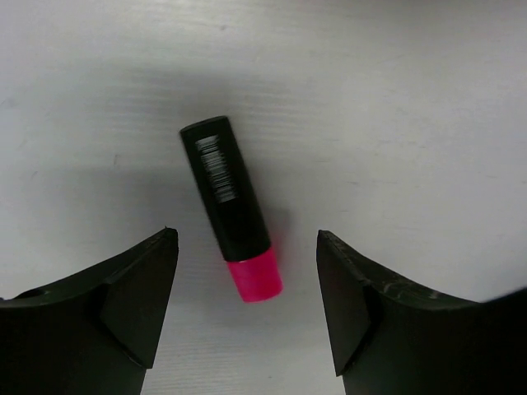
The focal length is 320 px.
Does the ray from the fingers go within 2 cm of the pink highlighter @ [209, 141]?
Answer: No
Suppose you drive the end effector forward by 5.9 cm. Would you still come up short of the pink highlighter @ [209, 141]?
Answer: No
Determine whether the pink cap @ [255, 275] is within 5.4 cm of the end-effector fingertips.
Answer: Yes
